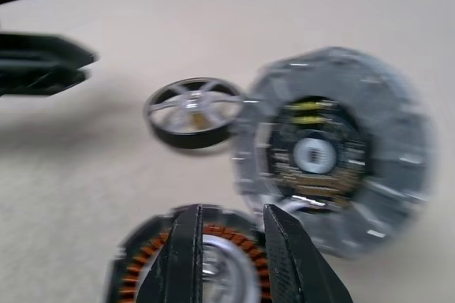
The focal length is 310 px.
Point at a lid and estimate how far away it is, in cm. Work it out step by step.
Pixel: (330, 150)
Edge pixels: (248, 99), (424, 196)
Apparent size = √((424 - 248)² + (196 - 99)²) = 201 px
Actual size ≈ 8.4 cm
Depth = focal length × actual size / apparent size = 310 × 8.4 / 201 = 13.0 cm
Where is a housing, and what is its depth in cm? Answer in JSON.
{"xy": [113, 286], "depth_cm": 14.8}
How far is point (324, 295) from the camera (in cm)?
6.5
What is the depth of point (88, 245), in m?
0.195
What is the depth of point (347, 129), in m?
0.122
